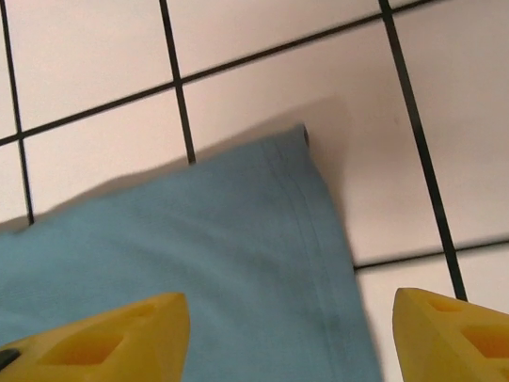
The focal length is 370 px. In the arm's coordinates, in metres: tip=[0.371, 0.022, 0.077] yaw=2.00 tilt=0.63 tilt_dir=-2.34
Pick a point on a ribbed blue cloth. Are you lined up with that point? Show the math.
Ribbed blue cloth: pixel (238, 230)
Spot straight below the gripper: (328, 272)
Error right in the picture ~ -0.040 m
Error up in the picture ~ 0.017 m
Picture right, in the arm's axes = (cos(yaw), sin(yaw)) = (cos(2.00), sin(2.00)) = (-0.416, 0.909)
Picture up, in the arm's axes = (-sin(yaw), cos(yaw)) = (-0.909, -0.416)
Move = error right * picture right + error up * picture up = -0.040 * (-0.416, 0.909) + 0.017 * (-0.909, -0.416) = (0.001, -0.043) m
Goal = tip + move = (0.371, 0.022) + (0.001, -0.043) = (0.372, -0.021) m
Distance to move = sqrt(0.001**2 + (-0.043)**2) = 0.043 m
Lined up (within 0.02 m)? 0.043 >= 0.02, so no
